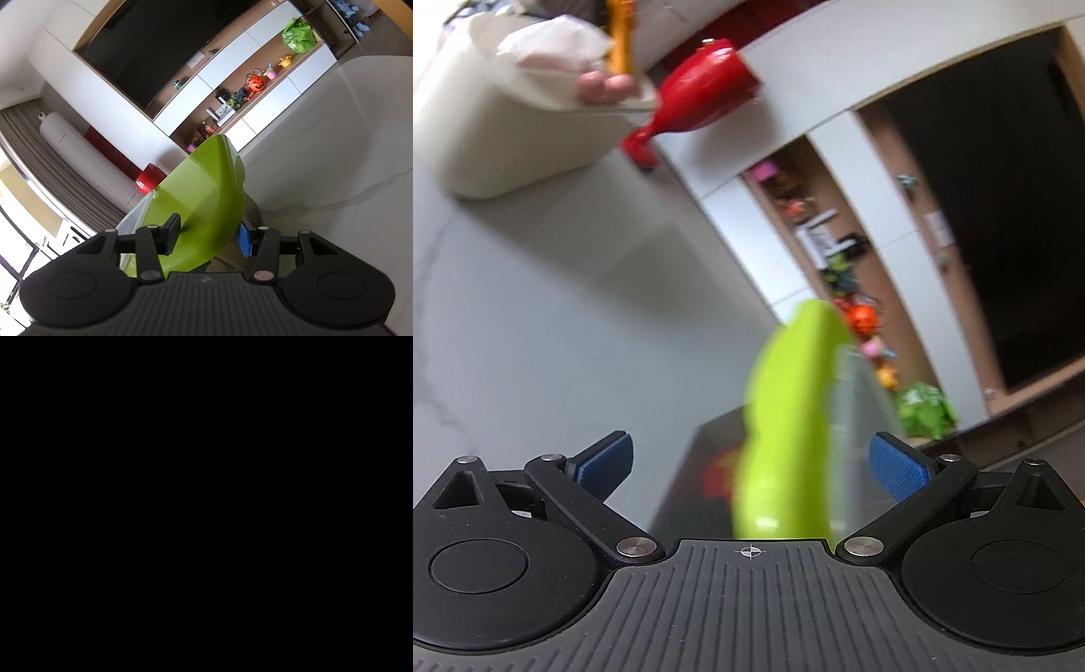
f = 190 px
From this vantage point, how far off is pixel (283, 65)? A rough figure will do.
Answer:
167 cm
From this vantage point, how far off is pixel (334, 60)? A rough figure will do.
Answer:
142 cm
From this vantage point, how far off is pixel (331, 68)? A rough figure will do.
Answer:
146 cm
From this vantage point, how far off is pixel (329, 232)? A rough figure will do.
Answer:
22 cm
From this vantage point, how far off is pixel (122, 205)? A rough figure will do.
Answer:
197 cm
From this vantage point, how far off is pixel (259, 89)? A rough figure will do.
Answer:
178 cm
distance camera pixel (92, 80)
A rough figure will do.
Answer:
154 cm
